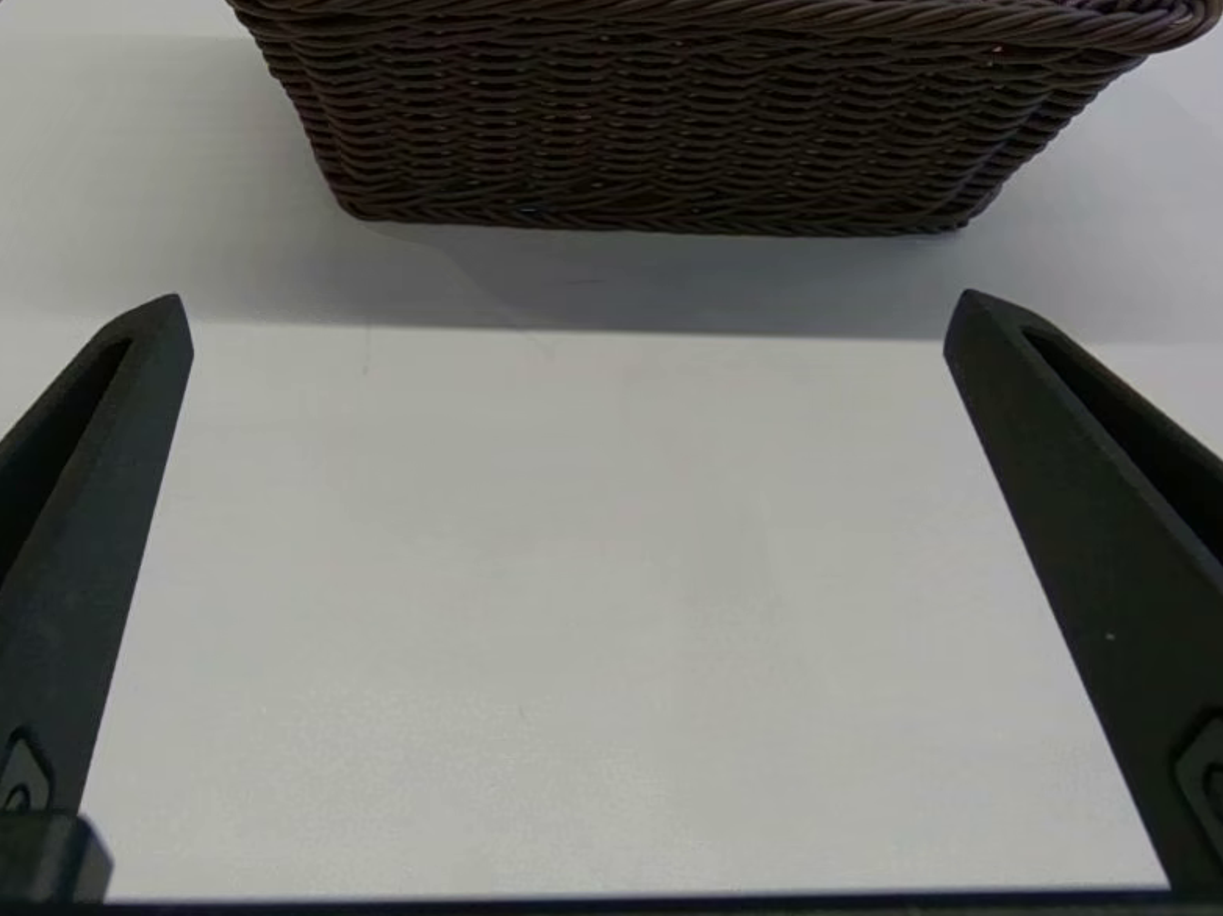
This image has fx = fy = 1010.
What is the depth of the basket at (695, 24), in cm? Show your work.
Real span ≈ 27.1 cm
Opposite edges: (235, 13), (1222, 13)
Apparent span = 1222 − 235 = 987 px
Depth = focal length × real span / apparent span = 1010 × 27.1 / 987 = 27.7 cm
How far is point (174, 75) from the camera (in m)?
0.442
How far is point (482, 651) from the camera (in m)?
0.228
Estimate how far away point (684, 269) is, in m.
0.340
